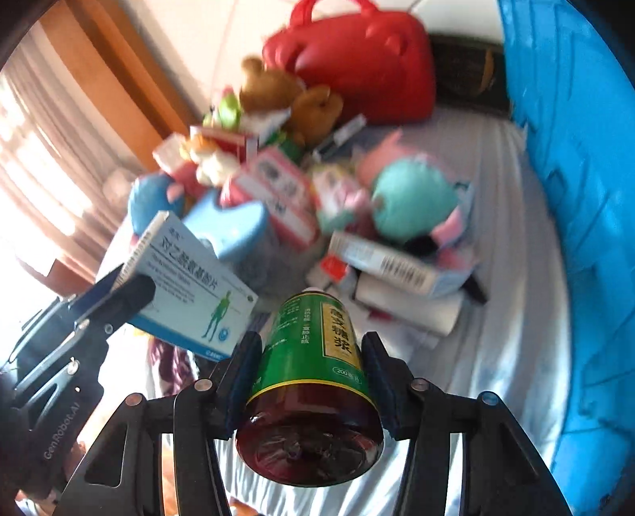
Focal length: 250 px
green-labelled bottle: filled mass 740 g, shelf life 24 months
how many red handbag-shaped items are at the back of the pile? There is one red handbag-shaped item at the back.
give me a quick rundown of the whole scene A cluttered pile of medicine boxes, plush toys and other small items sits on a shiny silvery-grey surface, with a red bag-like item at the back. Black gripper jaws are around a dark bottle in the foreground. A bright blue plastic panel is on the right and a sunlit curtain is on the left.
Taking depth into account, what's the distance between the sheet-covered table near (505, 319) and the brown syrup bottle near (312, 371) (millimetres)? 218
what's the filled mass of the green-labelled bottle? The filled mass of the green-labelled bottle is 740 g.
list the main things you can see I can see a bottle with a green label, medicine boxes, plush toys, a red bag-like item, a blue plastic panel, a curtain and black gripper parts.
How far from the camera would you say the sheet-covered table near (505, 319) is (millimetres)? 187
